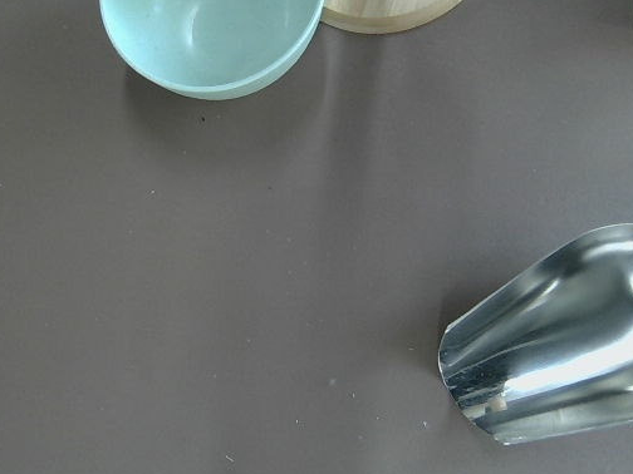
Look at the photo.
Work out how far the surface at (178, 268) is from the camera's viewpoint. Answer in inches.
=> roughly 15 inches
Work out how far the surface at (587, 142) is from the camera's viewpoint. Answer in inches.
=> roughly 14 inches
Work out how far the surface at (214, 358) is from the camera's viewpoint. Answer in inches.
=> roughly 14 inches
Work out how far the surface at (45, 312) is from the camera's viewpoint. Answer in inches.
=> roughly 15 inches
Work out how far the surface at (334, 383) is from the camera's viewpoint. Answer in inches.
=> roughly 14 inches
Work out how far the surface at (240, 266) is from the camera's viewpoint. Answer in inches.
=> roughly 14 inches
